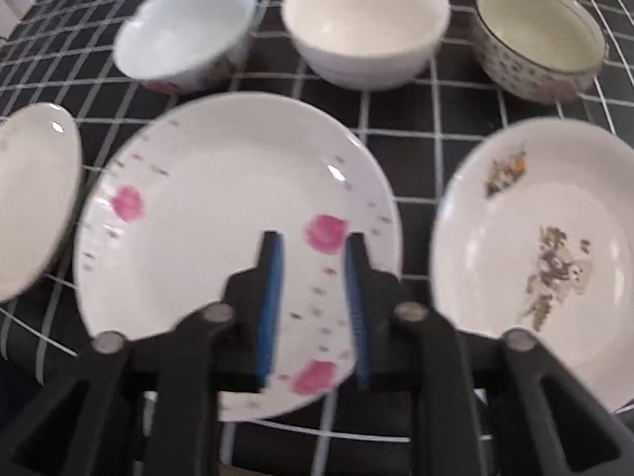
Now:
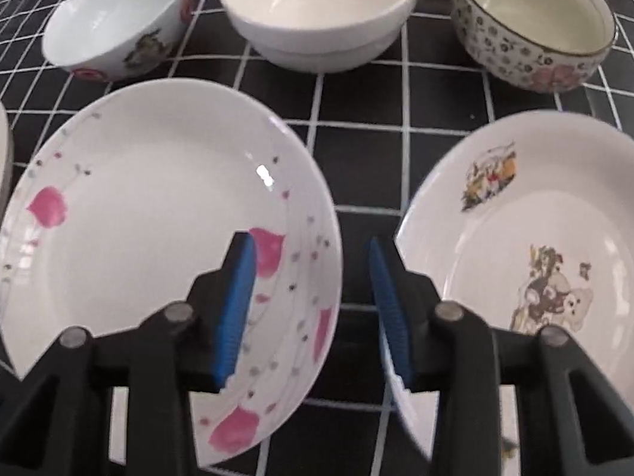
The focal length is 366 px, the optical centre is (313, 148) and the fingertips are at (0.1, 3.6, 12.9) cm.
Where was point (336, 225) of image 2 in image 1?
[394, 210]
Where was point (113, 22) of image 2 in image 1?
[179, 43]
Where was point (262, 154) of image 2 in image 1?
[330, 156]
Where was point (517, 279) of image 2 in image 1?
[530, 252]
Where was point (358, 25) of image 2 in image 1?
[398, 53]
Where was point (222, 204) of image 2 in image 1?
[292, 197]
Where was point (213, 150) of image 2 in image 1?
[286, 153]
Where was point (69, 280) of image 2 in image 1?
[152, 265]
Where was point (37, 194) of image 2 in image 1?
[118, 193]
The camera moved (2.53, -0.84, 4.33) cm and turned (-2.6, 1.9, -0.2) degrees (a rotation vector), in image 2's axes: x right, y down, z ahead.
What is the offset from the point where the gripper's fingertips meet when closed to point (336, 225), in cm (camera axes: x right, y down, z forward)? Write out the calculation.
Match in image 1: (394, 210)
Lens distortion: small
Corrected for the turn = (394, 210) rotated by (2.6, -1.9, 0.2) degrees = (381, 193)
Disparity in x = 381 - 336 = 45 px
Pixels from centre = 381 - 313 = 68 px
Depth = (focal length * move right - pixels from centre * move ahead) / disparity = (366 * 2.53 - 68 * 4.33) / 45 = (925.98 - 294.44) / 45 = 631.54 / 45 = 14.0 cm
Right of the camera = (x - centre x) * depth / focal length = (336 - 313) * 14.0 / 366 = 0.9 cm
Down from the camera = (y - centre y) * depth / focal length = (225 - 148) * 14.0 / 366 = 2.9 cm
From the fingertips = (right, down, depth) - fingertips = (0.9, 2.9, 14.0) - (0.1, 3.6, 12.9) = (0.8, -0.7, 1.1) cm
Between the fingers? maybe
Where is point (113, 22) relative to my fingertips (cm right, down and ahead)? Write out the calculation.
Match in image 1: (179, 43)
Lens distortion: too large to triangulate
Depth: about 23.1 cm
Right of the camera: about -14.9 cm
Down from the camera: about -9.3 cm
From the fingertips = (right, down, depth) - fingertips = (-14.9, -9.3, 23.1) - (0.1, 3.6, 12.9) = (-15.0, -12.9, 10.2) cm
Between the fingers? no
